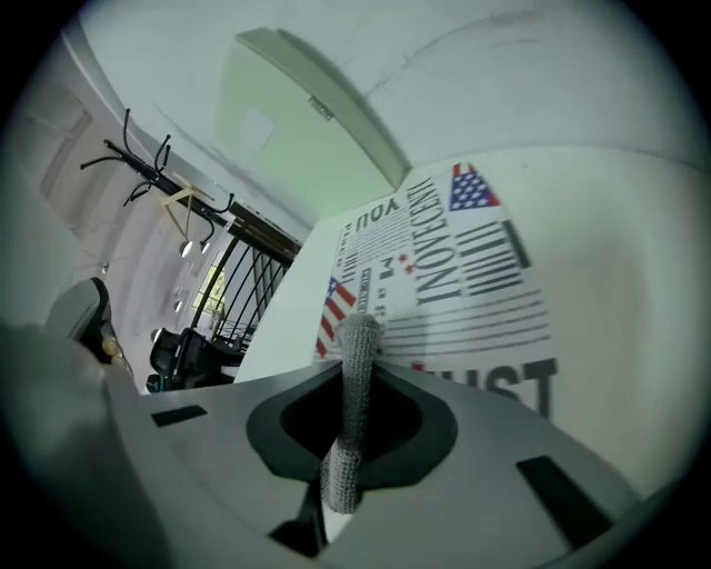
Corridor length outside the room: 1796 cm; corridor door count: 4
- When you look at this photo, can you tell me which of the two, the spot at <360, 299> or the spot at <397, 291>, is positioned farther away from the camera that took it?
- the spot at <360, 299>
- Tell me how far into the scene the spot at <356, 378> sits, measured from the camera.
- 86 millimeters
- For the spot at <289, 187> and the spot at <371, 355>, whose distance to the camera is larger?
- the spot at <289, 187>
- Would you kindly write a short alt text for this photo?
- A fisheye view from a gripper over a pale surface with a printed mat showing American flag designs, with a room in the background.
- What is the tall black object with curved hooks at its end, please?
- It is a coat stand.
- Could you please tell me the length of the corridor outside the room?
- The corridor outside the room is 1796 cm long.
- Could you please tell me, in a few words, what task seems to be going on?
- Gripping a grey knitted item
- Say which is more distant from the camera: the spot at <296, 173> or the spot at <229, 262>.
- the spot at <229, 262>
